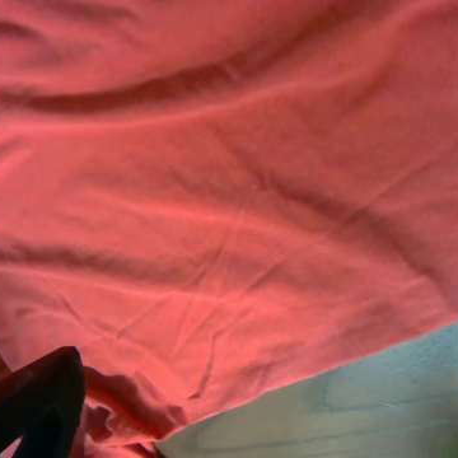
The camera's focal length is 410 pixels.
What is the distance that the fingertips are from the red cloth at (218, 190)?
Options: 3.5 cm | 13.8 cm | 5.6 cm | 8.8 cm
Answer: 13.8 cm
